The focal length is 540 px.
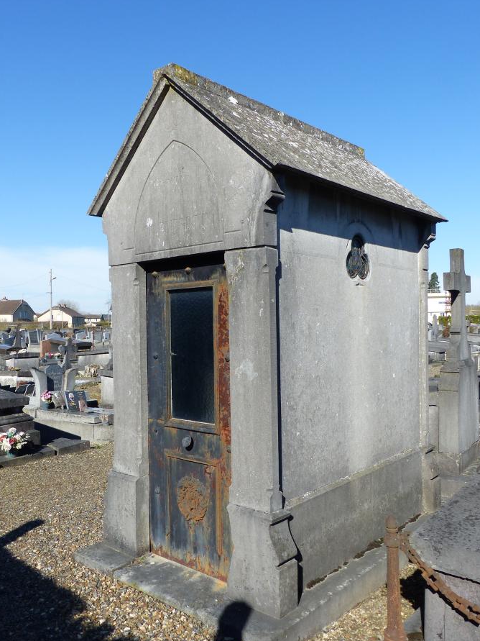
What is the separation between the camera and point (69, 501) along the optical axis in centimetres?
671

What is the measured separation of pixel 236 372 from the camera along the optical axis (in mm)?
4000

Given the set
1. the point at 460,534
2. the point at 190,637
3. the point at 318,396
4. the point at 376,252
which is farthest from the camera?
the point at 376,252

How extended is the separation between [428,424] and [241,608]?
10.1 ft

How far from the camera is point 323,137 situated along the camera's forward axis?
5750mm

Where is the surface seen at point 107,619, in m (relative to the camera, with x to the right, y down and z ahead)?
(-0.97, 2.19, 3.92)

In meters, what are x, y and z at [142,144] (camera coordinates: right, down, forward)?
(-0.85, -1.53, 4.72)

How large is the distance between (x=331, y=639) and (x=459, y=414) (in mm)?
3339

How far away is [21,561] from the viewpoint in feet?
16.4

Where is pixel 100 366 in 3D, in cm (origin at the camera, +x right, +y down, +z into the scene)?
(-548, 180, 2110)

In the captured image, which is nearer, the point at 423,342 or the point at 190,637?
the point at 190,637

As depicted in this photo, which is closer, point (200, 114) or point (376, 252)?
point (200, 114)

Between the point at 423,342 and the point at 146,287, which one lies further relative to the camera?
the point at 423,342

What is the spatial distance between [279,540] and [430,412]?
3037 mm

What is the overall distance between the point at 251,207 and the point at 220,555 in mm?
2694

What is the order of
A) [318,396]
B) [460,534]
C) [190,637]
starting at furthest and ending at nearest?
[318,396], [190,637], [460,534]

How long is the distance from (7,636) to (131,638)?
916 mm

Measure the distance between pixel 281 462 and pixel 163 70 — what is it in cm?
319

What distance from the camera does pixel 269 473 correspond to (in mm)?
3820

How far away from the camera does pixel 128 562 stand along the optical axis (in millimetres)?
4628

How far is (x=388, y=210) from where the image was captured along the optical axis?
539 centimetres

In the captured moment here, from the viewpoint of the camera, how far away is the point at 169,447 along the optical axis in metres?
4.63

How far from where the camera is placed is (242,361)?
3.96 meters
